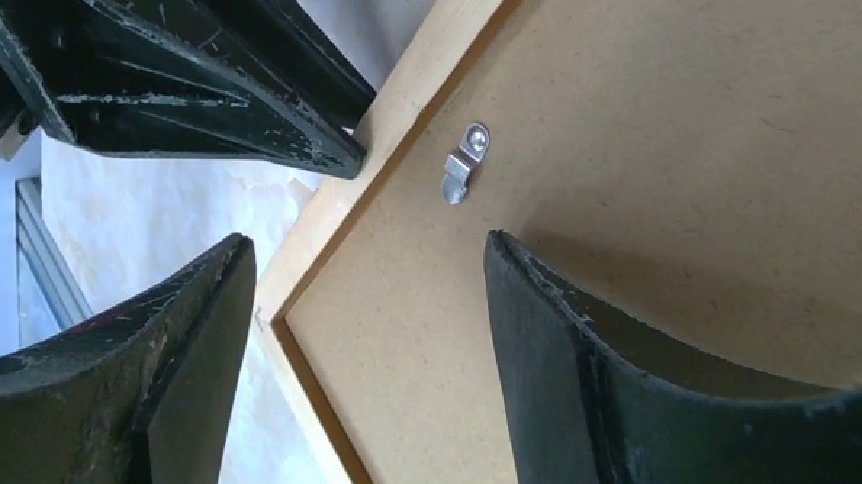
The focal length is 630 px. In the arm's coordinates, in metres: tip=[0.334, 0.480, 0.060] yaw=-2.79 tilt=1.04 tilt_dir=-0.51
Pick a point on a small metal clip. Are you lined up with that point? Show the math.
Small metal clip: at (465, 157)
Going straight down, the gripper lands at: (448, 224)
Offset right in the image ≈ 0.006 m
Offset up in the image ≈ 0.019 m
Image right, in the arm's axes = (cos(yaw), sin(yaw)) = (cos(-2.79), sin(-2.79)) = (-0.939, -0.344)
Image up, in the arm's axes = (-sin(yaw), cos(yaw)) = (0.344, -0.939)
Move = offset right × image right + offset up × image up = 0.006 × (-0.939, -0.344) + 0.019 × (0.344, -0.939) = (0.001, -0.020) m
Target = tip + move = (0.334, 0.480) + (0.001, -0.020) = (0.335, 0.460) m
Length of the move = √(0.001² + (-0.020)²) = 0.02002 m
Lined up (within 0.02 m)? 0.02002 ≥ 0.02, so no
